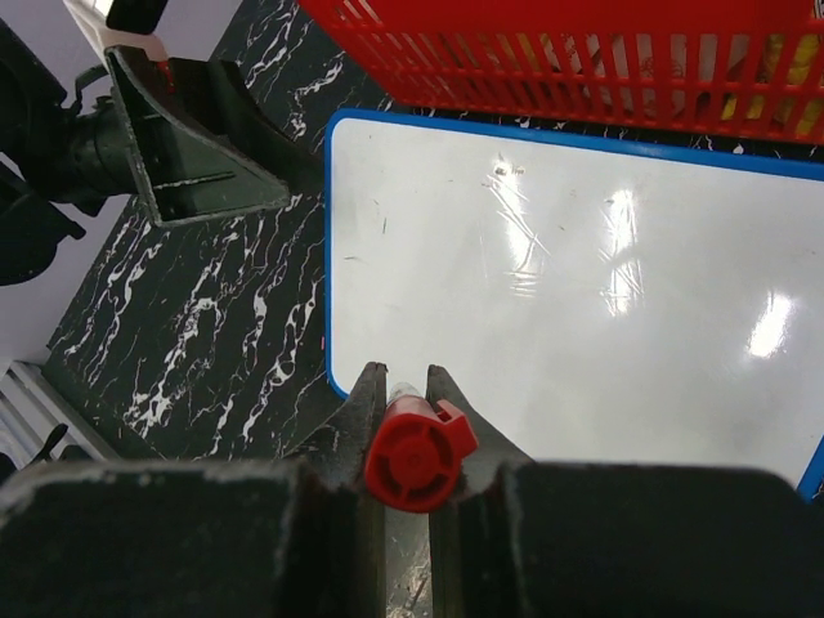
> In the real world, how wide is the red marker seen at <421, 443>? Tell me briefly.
Around 14 mm, I'd say.
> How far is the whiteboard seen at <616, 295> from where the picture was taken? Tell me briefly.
237 mm or so.
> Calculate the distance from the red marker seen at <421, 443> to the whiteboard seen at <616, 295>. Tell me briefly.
187 mm or so.
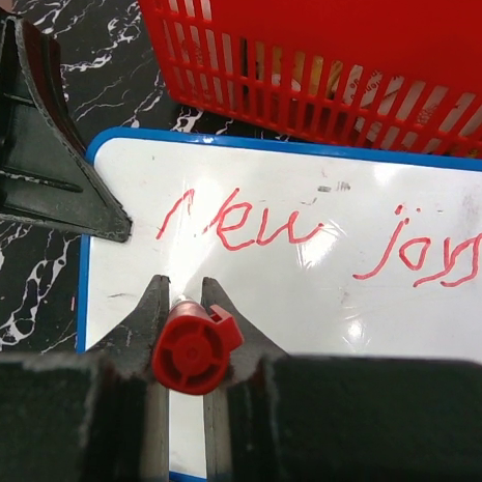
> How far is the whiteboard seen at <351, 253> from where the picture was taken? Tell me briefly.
214 mm or so.
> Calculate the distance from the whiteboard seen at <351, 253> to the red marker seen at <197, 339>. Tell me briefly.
161 mm or so.
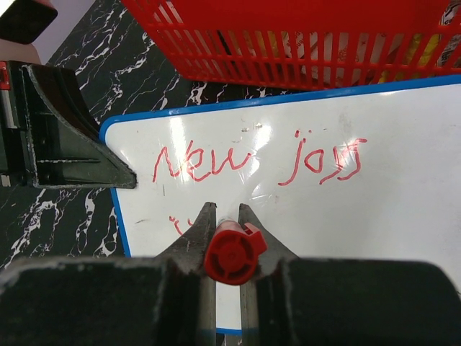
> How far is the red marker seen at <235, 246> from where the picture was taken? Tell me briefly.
79 mm or so.
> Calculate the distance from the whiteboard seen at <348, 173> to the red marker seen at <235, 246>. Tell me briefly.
151 mm or so.
